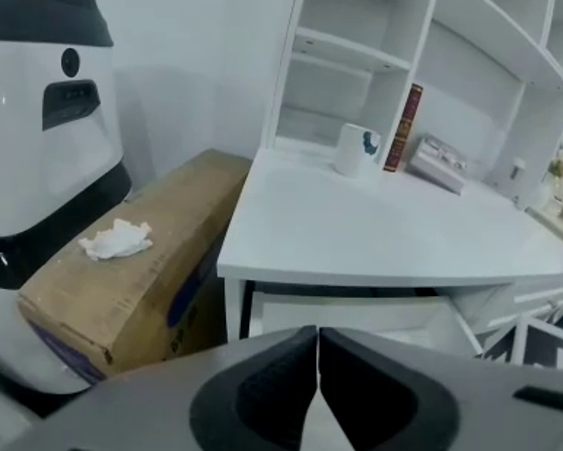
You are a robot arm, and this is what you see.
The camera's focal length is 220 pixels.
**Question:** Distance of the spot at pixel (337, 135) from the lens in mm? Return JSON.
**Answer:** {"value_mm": 674}

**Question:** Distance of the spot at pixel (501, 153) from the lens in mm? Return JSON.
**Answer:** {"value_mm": 659}

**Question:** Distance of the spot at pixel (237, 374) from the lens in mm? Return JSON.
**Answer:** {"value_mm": 65}

